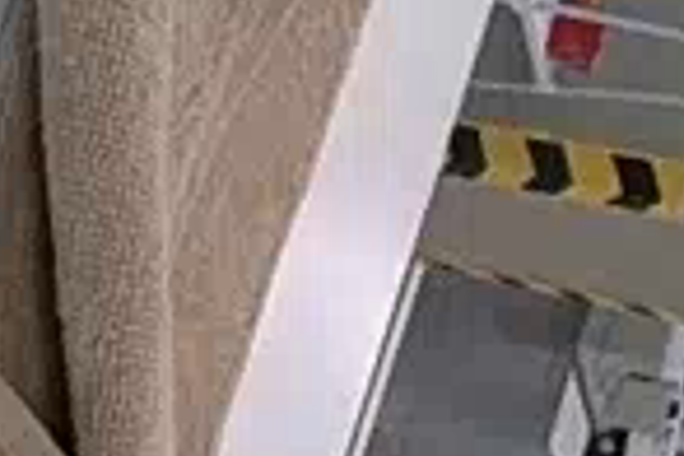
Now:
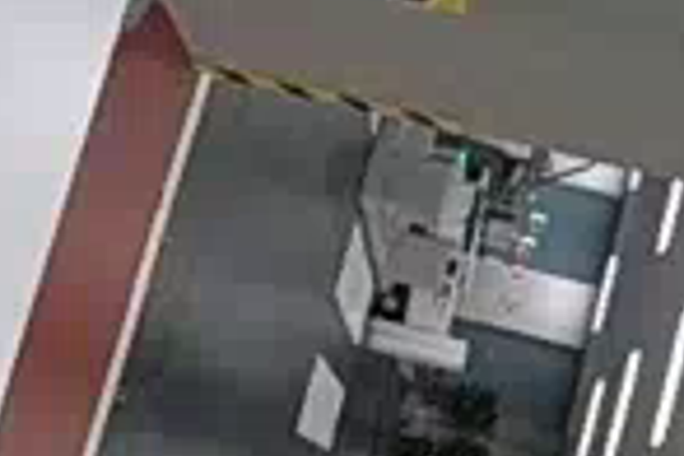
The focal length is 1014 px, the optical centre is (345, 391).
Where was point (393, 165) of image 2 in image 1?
[612, 320]
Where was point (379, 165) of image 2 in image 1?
[594, 313]
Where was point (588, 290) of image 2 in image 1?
out of view
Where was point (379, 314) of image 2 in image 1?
out of view
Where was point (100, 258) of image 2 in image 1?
hidden
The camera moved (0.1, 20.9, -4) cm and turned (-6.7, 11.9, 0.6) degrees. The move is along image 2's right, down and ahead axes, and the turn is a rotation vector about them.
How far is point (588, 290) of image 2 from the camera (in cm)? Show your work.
Match in image 1: out of view, so can't triangulate
Depth by eye ≈ 1402.7 cm
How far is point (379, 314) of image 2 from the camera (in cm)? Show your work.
Match in image 1: out of view, so can't triangulate
Depth by eye ≈ 933.8 cm
